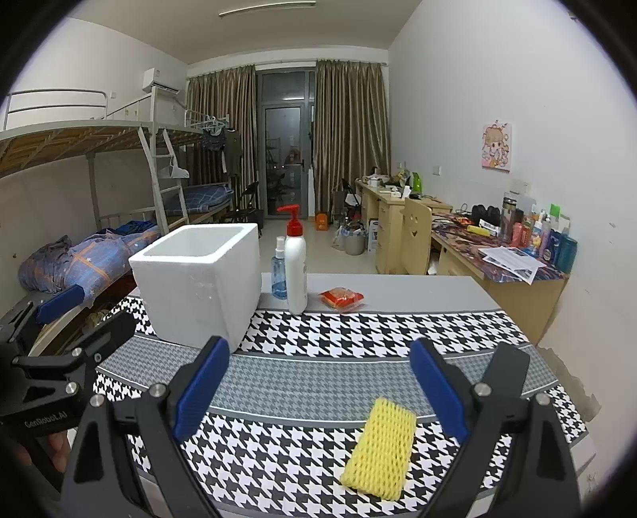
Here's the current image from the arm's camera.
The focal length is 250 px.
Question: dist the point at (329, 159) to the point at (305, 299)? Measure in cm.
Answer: about 351.5 centimeters

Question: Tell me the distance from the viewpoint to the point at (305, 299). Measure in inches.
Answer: about 18.0 inches

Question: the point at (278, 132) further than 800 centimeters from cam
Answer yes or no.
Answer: no

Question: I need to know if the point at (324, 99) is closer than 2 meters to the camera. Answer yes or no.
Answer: no

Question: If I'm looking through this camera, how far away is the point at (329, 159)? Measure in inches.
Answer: about 137.1 inches

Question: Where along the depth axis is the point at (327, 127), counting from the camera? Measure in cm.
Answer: about 328.4 centimeters

